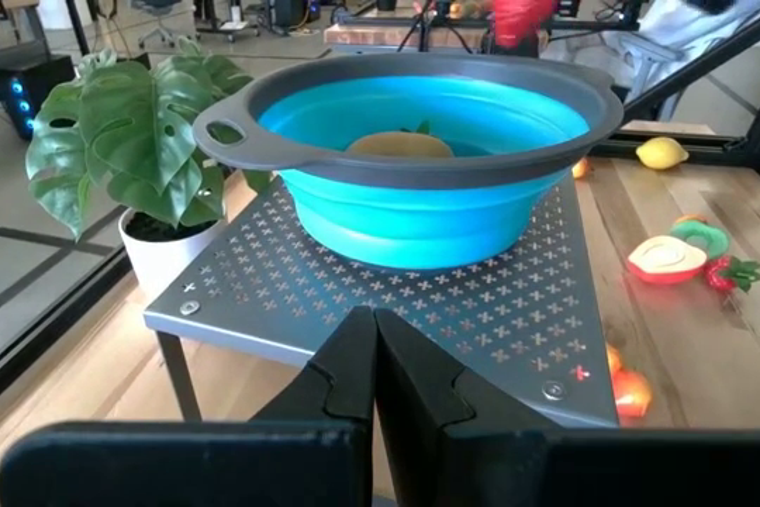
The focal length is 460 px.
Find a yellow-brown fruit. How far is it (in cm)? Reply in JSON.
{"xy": [397, 141], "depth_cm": 26.8}
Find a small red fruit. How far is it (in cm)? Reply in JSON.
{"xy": [722, 276], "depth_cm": 42.0}
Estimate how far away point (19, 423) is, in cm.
33.2
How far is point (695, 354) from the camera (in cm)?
36.9
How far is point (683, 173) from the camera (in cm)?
63.3
